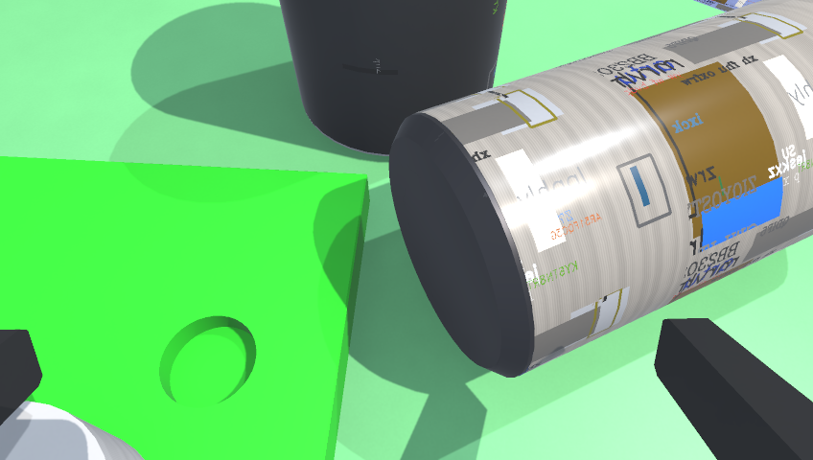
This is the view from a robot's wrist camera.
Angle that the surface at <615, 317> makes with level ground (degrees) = 82
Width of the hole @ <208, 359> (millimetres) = 24
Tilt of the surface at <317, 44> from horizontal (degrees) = 90
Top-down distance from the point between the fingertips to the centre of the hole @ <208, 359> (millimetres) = 41
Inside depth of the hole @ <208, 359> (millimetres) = 7
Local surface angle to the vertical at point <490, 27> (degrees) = 0
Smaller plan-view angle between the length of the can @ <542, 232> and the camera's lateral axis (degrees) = 25
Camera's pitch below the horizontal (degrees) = 55
